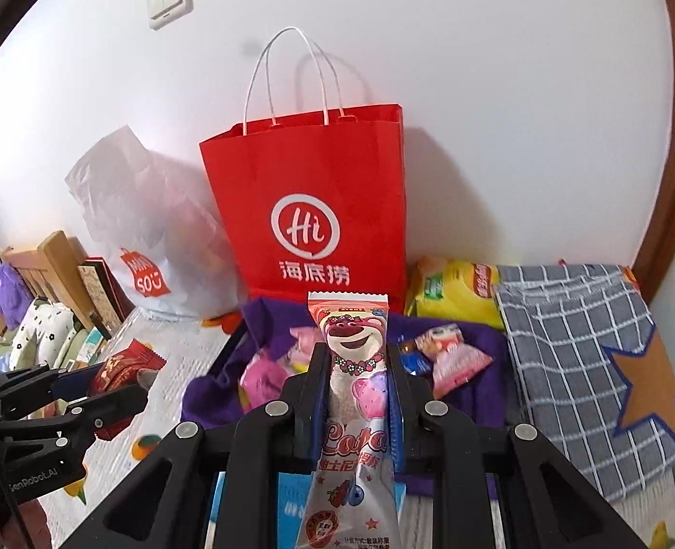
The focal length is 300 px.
- I want to know how far the pink bear-printed packet located at (350, 382) is from the camera.
- 9.8 cm.
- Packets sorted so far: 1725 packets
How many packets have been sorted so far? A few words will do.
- 1725 packets
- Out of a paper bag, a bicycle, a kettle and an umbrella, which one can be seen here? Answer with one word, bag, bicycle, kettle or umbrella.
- Bag
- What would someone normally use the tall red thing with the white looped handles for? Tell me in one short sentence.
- It is normally used for carrying shopping or takeaway food.
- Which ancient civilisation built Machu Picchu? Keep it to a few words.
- The Inca civilisation
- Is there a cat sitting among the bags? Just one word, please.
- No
